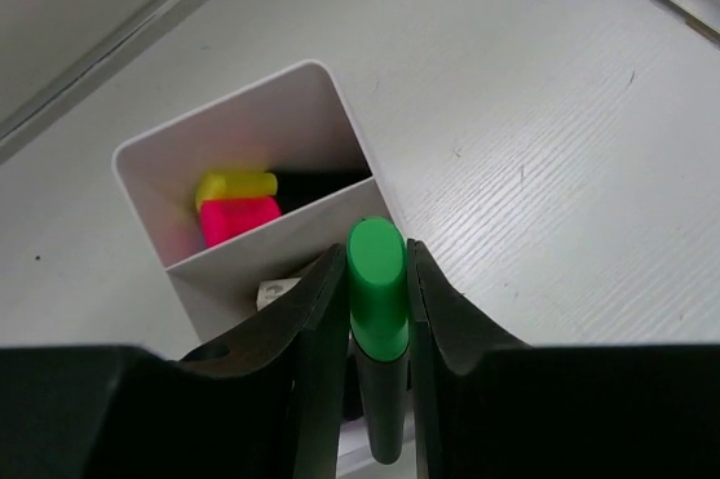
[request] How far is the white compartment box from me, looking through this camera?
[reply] 226 mm
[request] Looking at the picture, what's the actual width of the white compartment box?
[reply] 108 mm
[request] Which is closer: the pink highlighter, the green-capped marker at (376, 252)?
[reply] the green-capped marker
